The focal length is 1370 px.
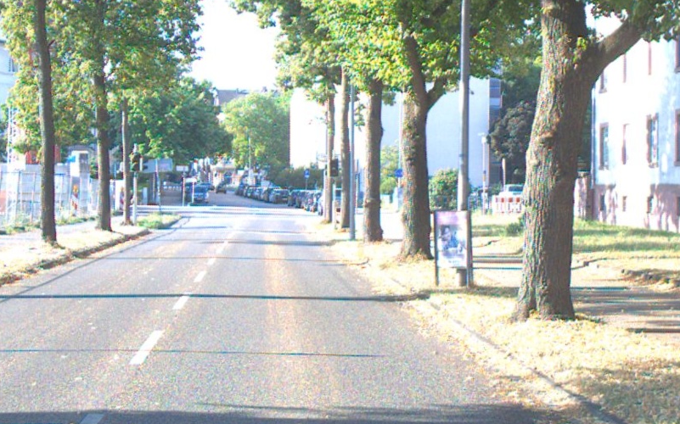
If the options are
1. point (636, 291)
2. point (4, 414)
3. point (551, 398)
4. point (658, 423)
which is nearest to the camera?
point (658, 423)

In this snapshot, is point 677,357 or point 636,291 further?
point 636,291

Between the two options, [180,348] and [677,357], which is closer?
[677,357]

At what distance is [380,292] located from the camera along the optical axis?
2296 cm

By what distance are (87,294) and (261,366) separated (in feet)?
35.1

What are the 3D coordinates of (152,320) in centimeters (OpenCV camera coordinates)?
(-239, 133, 1745)

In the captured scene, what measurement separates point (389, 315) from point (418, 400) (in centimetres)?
811

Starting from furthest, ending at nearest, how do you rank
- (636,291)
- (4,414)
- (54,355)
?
1. (636,291)
2. (54,355)
3. (4,414)

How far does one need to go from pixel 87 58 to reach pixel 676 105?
21.9 metres

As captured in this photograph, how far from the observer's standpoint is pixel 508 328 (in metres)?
14.7

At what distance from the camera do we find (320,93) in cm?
6231

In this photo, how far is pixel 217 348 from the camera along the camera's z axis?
14.3m

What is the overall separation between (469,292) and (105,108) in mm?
25363

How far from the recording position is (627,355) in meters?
12.6

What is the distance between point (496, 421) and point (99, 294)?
45.6 ft

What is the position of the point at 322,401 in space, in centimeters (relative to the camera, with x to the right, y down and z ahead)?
(-14, 139, 1060)

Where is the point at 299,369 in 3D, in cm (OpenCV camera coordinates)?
(-38, 137, 1257)

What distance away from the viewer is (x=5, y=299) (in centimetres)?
2160

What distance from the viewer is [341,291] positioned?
928 inches

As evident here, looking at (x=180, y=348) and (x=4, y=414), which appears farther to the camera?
(x=180, y=348)

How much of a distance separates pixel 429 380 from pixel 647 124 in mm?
44893

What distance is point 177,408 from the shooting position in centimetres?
1008

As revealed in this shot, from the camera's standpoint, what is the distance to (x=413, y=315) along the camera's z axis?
62.1 ft
